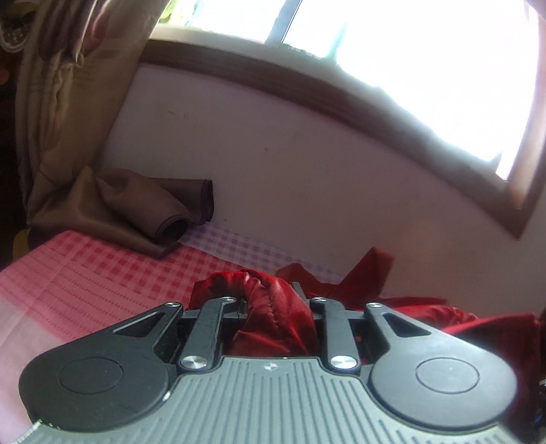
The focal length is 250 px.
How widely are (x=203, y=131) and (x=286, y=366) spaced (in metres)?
0.560

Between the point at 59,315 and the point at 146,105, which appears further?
the point at 146,105

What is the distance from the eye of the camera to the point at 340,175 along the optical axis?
0.525 m

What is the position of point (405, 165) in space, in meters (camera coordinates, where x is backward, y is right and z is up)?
(-0.488, 0.294, 0.140)

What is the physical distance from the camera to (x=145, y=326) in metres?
0.077

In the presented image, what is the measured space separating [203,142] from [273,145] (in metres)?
0.160

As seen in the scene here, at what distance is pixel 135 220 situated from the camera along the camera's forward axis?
445mm

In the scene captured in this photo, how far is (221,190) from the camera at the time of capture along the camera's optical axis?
22.65 inches

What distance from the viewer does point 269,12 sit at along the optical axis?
43.3cm

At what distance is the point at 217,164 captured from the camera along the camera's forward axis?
1.821 feet

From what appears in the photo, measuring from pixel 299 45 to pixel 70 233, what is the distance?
0.628 meters

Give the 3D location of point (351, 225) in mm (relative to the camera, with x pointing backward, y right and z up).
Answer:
(-558, 183, 11)

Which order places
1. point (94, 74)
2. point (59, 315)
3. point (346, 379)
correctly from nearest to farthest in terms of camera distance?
point (346, 379), point (59, 315), point (94, 74)

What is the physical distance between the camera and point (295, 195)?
21.88 inches

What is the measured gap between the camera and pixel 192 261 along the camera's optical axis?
47.7 centimetres

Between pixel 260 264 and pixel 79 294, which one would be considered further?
pixel 260 264

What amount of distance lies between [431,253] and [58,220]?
2.835 ft

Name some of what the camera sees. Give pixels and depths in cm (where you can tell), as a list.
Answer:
- brown curtain [68,119]: 41.0 cm
- pink checked sheet [85,273]: 33.3 cm
- dark red garment [273,317]
- pale wall [273,170]: 54.4 cm
